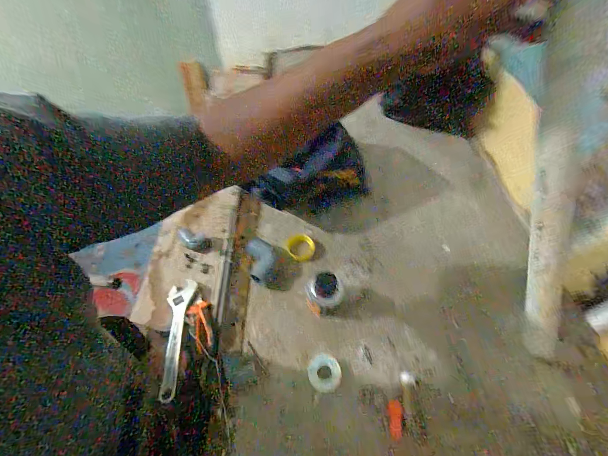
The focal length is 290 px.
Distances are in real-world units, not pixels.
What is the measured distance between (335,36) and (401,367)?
49.1 cm

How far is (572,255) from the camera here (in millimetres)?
559

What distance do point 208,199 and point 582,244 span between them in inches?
31.85

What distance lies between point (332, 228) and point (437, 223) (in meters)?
0.247

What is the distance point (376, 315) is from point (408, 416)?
0.157m

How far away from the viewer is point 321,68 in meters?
0.294

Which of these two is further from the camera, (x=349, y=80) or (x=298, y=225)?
(x=298, y=225)

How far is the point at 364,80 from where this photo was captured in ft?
1.123

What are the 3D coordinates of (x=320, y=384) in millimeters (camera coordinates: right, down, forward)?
(27, 263, 498)

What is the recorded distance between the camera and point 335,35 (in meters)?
0.237

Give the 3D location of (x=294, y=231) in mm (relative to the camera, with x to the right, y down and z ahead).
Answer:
(-27, 10, 762)

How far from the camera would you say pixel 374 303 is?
0.560 metres

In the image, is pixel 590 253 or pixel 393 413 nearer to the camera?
pixel 393 413

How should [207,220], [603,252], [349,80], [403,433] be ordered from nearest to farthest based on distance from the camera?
[349,80] < [403,433] < [603,252] < [207,220]

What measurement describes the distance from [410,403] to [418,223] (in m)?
0.382

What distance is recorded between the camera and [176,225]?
2.564 feet

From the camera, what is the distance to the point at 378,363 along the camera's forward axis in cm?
50.5

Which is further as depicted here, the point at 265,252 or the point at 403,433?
the point at 265,252

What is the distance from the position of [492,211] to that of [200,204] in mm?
704

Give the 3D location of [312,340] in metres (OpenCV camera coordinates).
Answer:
(0.014, 0.206, 0.540)

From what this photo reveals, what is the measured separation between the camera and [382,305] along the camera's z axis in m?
0.559

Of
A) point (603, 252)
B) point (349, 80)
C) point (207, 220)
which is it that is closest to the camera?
point (349, 80)

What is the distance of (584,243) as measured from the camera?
546mm
